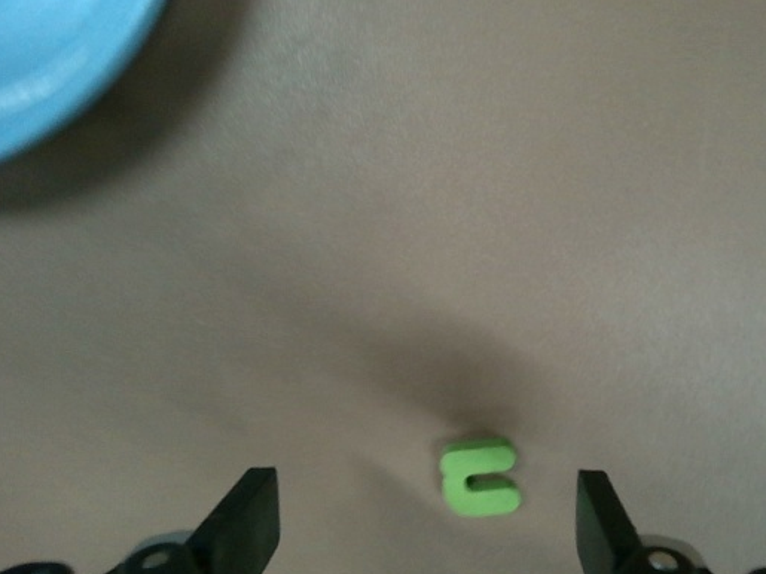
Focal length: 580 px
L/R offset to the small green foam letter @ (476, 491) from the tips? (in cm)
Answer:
Probably 1.5 cm right.
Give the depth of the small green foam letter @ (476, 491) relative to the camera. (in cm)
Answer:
That's 18.6 cm.
